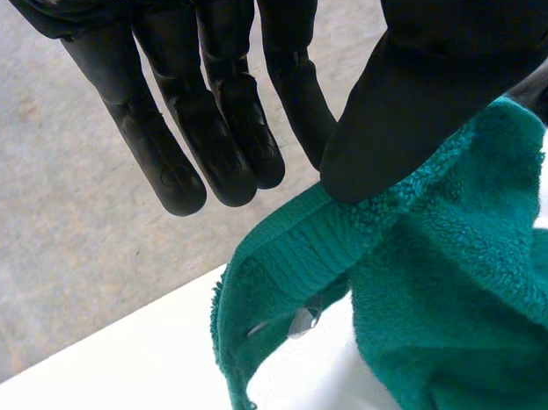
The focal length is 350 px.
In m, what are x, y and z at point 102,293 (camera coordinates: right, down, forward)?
(-0.324, 0.168, 0.648)

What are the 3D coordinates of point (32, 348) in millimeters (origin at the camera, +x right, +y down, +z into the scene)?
(-440, 262, 622)

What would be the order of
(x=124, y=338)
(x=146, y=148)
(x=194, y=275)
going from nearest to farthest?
(x=146, y=148)
(x=124, y=338)
(x=194, y=275)

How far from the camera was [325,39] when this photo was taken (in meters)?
0.730

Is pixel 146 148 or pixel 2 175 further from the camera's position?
pixel 2 175

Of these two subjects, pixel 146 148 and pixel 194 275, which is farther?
pixel 194 275

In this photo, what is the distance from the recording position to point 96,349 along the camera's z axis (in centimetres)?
56.9

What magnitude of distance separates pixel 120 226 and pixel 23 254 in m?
0.167

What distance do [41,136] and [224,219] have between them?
1.160 feet

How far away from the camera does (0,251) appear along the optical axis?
59.2cm

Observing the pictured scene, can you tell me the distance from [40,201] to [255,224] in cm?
39.5

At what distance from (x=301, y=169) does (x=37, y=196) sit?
497mm

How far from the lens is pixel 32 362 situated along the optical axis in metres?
0.624

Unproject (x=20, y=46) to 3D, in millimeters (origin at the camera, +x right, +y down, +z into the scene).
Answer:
(-419, -264, 571)

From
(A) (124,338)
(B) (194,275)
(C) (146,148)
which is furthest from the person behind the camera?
(B) (194,275)

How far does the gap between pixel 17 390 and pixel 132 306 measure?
0.209m

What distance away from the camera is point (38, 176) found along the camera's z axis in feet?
1.961

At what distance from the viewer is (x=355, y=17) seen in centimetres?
74.5

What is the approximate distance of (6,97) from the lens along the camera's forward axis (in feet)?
1.880

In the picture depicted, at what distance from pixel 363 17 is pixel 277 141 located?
1.100ft

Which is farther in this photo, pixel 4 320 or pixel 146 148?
pixel 4 320

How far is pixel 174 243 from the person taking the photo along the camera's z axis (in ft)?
2.227

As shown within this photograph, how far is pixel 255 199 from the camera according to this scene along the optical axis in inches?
28.37
